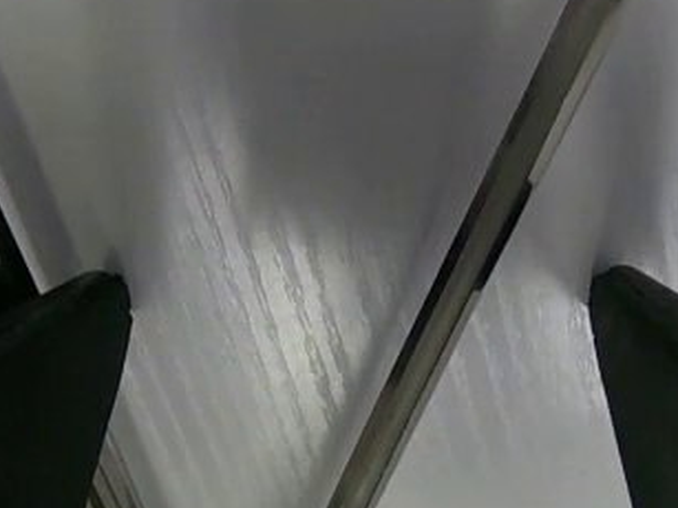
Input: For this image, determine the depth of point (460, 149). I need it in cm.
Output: 13.8 cm
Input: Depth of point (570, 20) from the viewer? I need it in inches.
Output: 5.0 in
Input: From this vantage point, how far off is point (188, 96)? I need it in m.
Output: 0.136 m
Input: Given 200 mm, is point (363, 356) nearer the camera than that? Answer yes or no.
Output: yes
